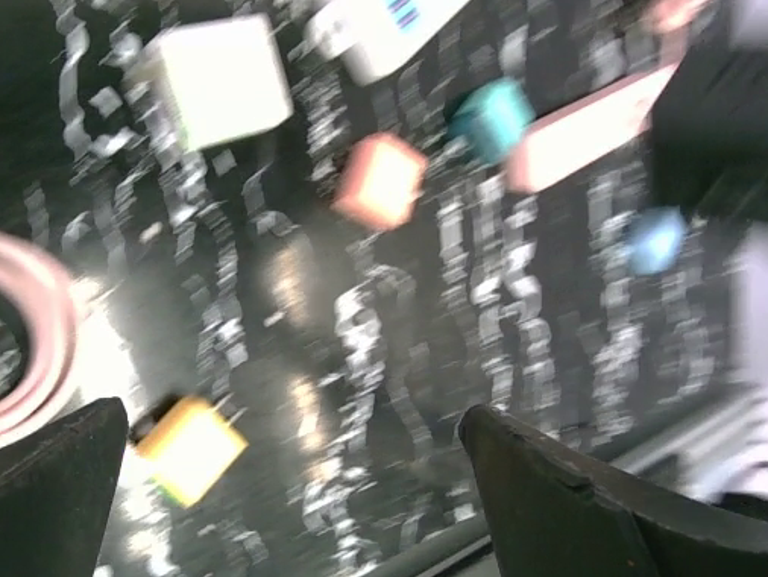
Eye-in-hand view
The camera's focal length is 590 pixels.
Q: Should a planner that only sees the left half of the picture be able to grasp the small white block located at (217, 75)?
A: Yes
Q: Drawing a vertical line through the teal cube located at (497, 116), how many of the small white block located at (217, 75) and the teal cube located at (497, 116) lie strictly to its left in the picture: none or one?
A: One
